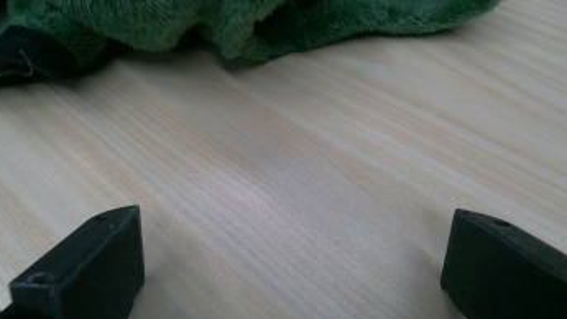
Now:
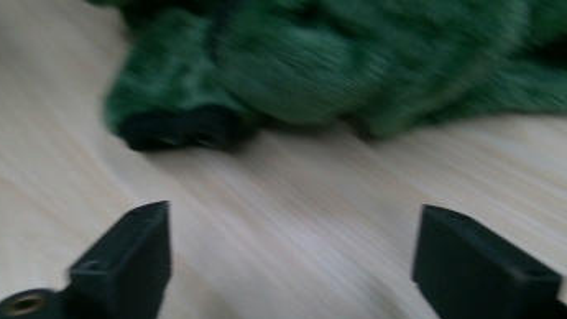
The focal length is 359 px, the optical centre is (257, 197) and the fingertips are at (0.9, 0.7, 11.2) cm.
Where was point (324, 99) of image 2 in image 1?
[154, 12]
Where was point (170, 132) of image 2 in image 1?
out of view
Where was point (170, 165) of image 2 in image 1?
[9, 106]
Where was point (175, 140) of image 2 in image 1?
out of view
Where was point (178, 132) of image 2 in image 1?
out of view
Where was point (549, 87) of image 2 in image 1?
[409, 6]
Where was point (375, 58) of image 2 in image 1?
out of view
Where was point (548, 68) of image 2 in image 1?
out of view
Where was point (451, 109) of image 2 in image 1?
[315, 31]
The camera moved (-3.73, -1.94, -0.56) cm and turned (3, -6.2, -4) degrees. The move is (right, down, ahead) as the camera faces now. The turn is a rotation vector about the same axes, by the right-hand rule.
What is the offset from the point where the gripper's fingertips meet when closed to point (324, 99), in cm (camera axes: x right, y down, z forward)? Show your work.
In image 1: (154, 12)
Lens distortion: small
With the camera's turn undone = (154, 12) rotated by (-3, 6.2, 4) degrees = (209, 34)
Shift in x = 209 − 324 = -115 px
Pixels from centre = 209 − 257 = -48 px
Depth = (focal length × move right − pixels from centre × move ahead) / shift = (359 × (-3.73) − (-48) × (-0.56)) / (-115) = (-1339.07 − 26.88) / (-115) = -1365.95 / (-115) = 11.9 cm
Right of the camera = (x − centre x) × depth / focal length = (324 − 257) × 11.9 / 359 = 2.2 cm
Down from the camera = (y − centre y) × depth / focal length = (99 − 197) × 11.9 / 359 = -3.2 cm
From the fingertips = (right, down, depth) − fingertips = (2.2, -3.2, 11.9) − (0.9, 0.7, 11.2) = (1.3, -3.9, 0.7) cm
Between the fingers? no
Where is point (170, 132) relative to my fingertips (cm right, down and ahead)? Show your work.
In image 1: out of view, so can't triangulate
Depth ≈ 13.9 cm
Right of the camera = (x − centre x) × depth / focal length = (170 − 257) × 13.9 / 359 = -3.4 cm
Down from the camera = (y − centre y) × depth / focal length = (132 − 197) × 13.9 / 359 = -2.5 cm
From the fingertips = (right, down, depth) − fingertips = (-3.4, -2.5, 13.9) − (0.9, 0.7, 11.2) = (-4.3, -3.2, 2.7) cm
Between the fingers? no
